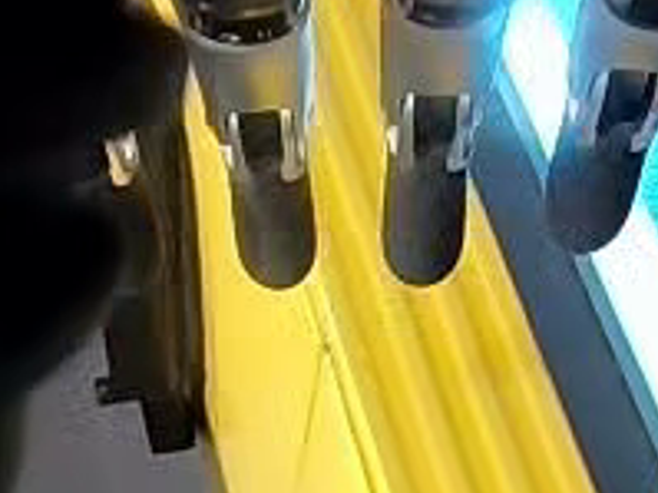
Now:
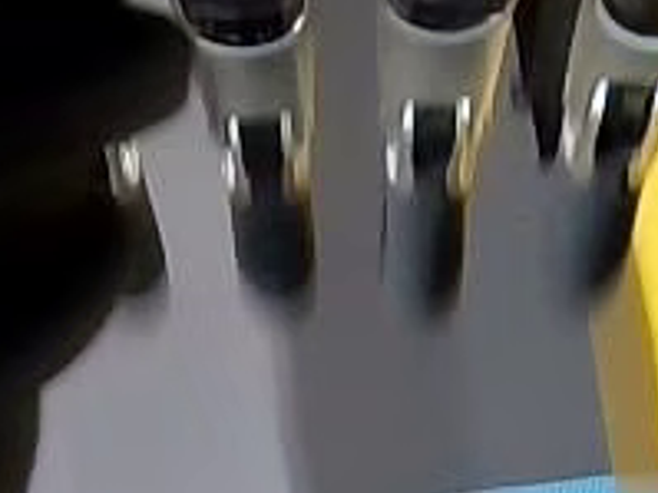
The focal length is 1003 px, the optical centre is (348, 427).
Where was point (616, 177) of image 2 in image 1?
on the gripper
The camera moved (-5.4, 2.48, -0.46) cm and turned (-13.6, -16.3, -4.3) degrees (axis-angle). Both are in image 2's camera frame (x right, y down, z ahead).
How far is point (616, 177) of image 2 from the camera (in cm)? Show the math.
In image 1: it moves with the camera, so can't triangulate
Depth ≈ 14.2 cm
